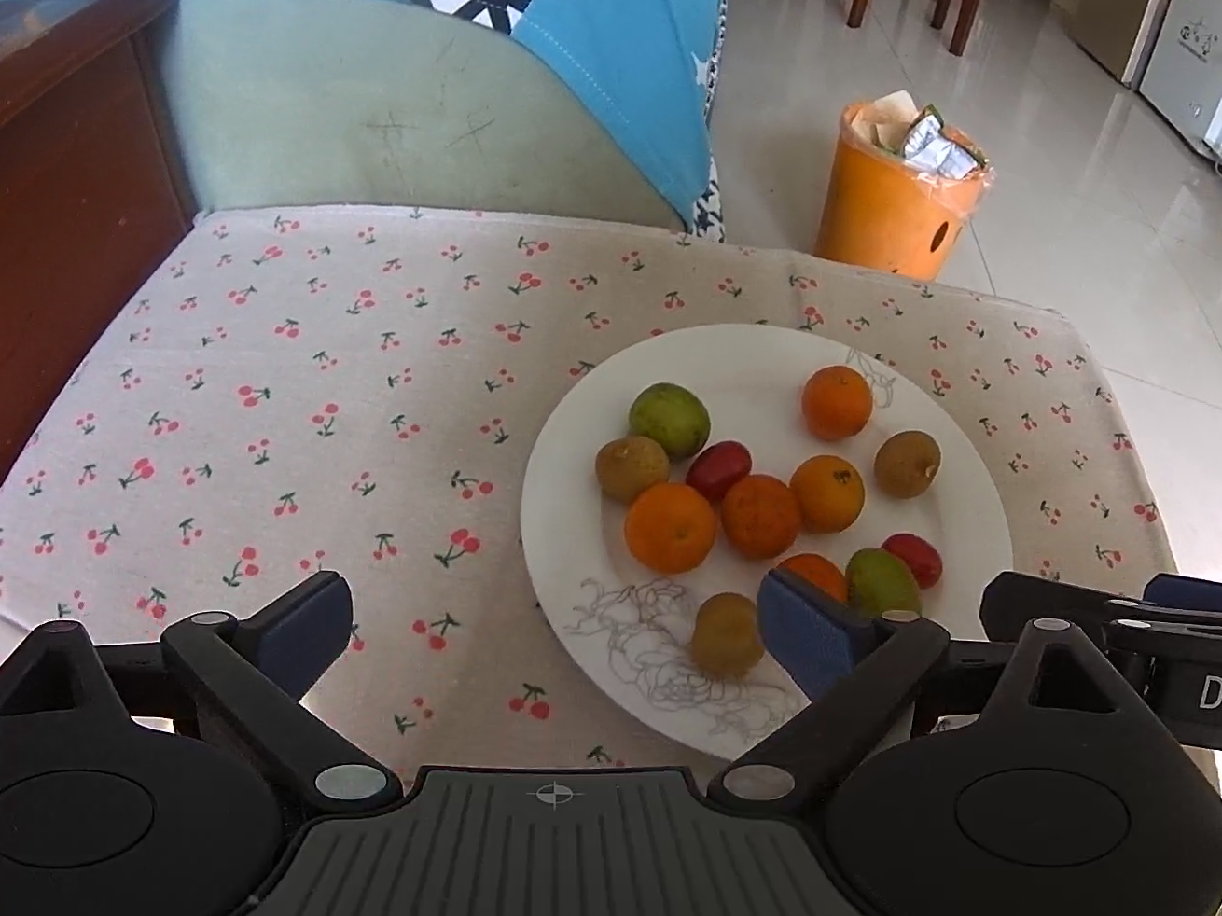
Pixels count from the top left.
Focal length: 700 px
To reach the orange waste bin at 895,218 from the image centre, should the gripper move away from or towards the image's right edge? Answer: towards
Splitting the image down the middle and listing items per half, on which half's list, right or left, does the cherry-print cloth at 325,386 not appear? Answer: right
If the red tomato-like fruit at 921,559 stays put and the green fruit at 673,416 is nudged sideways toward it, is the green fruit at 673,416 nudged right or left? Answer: right
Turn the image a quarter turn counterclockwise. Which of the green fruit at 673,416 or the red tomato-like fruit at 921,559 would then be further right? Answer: the red tomato-like fruit
